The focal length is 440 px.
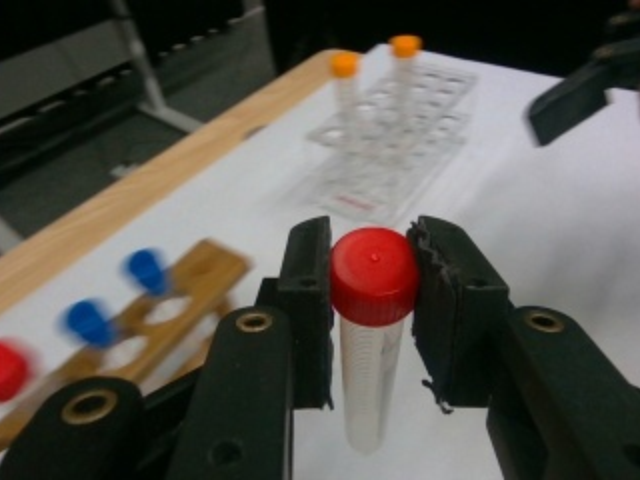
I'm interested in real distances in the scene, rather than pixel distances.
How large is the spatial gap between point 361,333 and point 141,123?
1927 mm

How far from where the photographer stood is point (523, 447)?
6.5cm

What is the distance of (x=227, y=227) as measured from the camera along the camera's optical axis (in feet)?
1.27

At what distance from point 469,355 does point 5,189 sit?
1892 millimetres

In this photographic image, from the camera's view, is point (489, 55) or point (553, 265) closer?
point (553, 265)

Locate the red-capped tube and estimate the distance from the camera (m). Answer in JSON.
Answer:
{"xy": [373, 331], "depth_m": 0.090}

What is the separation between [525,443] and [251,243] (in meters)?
0.32

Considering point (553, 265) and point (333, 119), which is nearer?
point (553, 265)

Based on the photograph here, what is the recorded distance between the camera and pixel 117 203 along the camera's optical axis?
45.9cm

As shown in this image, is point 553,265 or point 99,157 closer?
point 553,265

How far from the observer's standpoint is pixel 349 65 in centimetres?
31.9

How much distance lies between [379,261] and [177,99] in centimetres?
204.0

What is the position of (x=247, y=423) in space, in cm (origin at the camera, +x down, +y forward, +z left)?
(2.1, 5.0, 0.8)

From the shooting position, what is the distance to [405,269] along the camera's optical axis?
8.6cm

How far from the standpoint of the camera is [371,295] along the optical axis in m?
0.08

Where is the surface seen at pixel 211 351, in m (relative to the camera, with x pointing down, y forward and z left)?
(0.016, 0.063, 0.016)

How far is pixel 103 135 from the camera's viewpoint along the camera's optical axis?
1762mm

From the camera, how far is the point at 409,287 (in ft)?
0.28
